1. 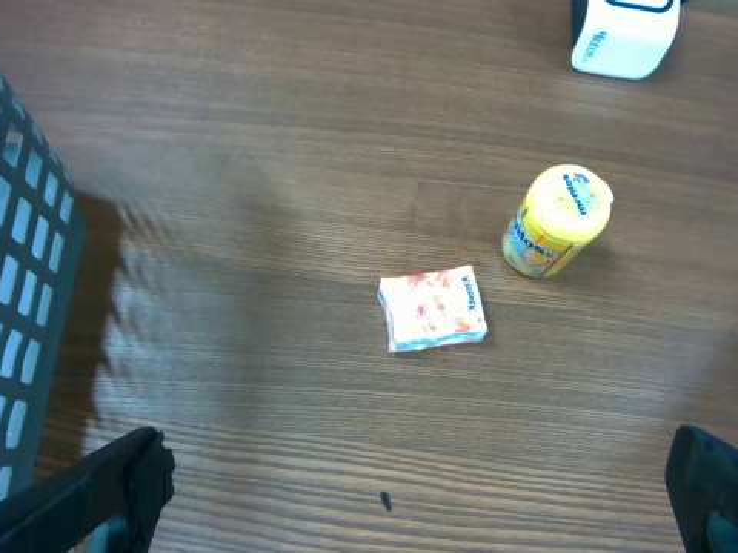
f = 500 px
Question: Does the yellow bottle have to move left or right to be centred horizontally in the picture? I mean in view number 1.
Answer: Left.

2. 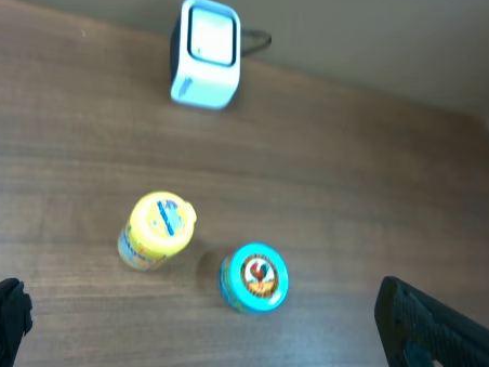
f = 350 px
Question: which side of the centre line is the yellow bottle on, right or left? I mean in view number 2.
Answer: Left.

